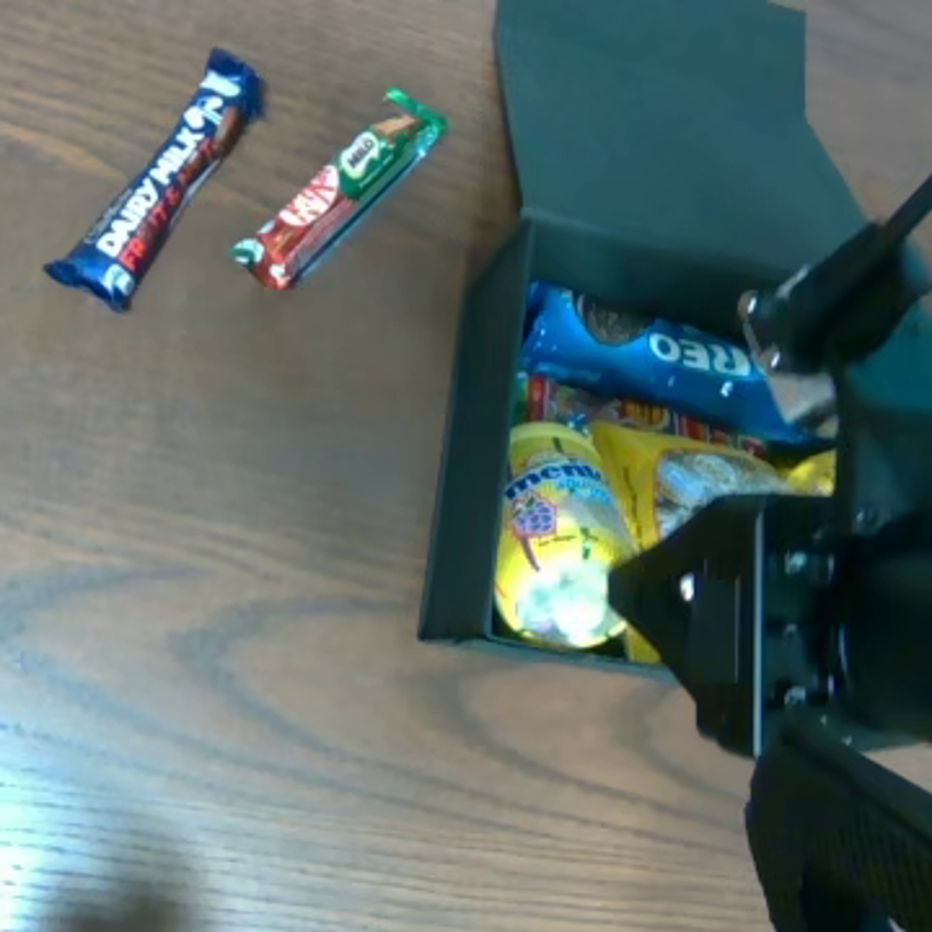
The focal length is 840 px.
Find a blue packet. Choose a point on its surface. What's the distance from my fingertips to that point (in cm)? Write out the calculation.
Where the fingertips would meet: at (350, 764), depth ≈ 9.5 cm
Blue packet: at (620, 353), depth ≈ 39.1 cm
Forward = object depth - fingertip depth = 39.1 - 9.5 = 29.6 cm
Right of the fingertips ≈ 12.3 cm
Down from the fingertips ≈ -8.7 cm
Straight-line distance = sqrt(forward^2 + right^2 + down^2) = sqrt(29.6^2 + 12.3^2 + (-8.7)^2) = 33.2 cm
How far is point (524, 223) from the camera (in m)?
0.36
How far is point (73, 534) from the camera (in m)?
0.37
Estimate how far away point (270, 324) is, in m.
0.41
